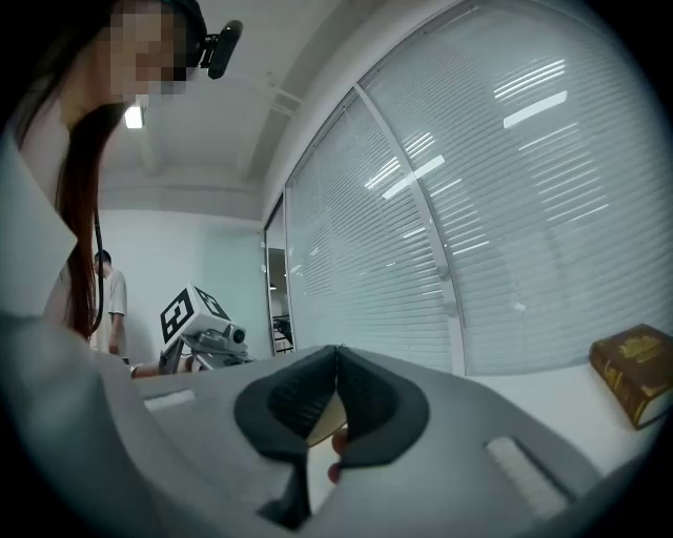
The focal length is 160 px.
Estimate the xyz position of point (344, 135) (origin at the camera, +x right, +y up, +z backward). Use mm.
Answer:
(43, 807, -795)

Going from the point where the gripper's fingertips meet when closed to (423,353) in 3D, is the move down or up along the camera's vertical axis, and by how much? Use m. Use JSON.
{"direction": "down", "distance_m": 0.213}

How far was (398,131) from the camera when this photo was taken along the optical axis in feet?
1.638

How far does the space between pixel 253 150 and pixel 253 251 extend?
4.993 ft

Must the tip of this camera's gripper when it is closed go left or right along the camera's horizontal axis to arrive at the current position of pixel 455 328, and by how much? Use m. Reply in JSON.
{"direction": "right", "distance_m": 0.310}

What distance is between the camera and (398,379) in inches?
2.42

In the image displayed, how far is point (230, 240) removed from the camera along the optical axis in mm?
1939

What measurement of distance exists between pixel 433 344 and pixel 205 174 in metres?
3.398

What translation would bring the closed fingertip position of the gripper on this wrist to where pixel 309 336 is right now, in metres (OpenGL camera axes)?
(-0.174, -0.402, -0.878)

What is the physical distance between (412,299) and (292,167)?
1475 mm

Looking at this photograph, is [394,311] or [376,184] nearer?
[394,311]

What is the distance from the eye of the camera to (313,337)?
93.9 centimetres

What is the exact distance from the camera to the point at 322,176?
96.6cm

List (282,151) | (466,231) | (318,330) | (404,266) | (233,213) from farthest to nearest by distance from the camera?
(233,213) > (282,151) > (318,330) > (404,266) > (466,231)

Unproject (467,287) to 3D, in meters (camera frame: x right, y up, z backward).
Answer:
(0.336, -0.051, -0.340)

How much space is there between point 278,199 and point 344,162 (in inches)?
44.56

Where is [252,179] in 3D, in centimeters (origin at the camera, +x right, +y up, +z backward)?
(-150.6, 158.5, -241.8)

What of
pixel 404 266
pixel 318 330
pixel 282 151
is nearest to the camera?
pixel 404 266

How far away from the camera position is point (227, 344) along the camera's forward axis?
0.510 feet

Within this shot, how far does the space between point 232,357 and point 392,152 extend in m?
0.759

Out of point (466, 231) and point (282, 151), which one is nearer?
point (466, 231)

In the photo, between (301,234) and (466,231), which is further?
(301,234)

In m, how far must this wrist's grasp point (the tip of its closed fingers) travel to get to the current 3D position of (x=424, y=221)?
0.456

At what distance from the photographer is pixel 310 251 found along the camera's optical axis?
3.323 feet

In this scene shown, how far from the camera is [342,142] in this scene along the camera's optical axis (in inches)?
31.83

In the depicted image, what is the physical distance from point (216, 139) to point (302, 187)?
6.525ft

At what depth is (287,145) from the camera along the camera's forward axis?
1.535 meters
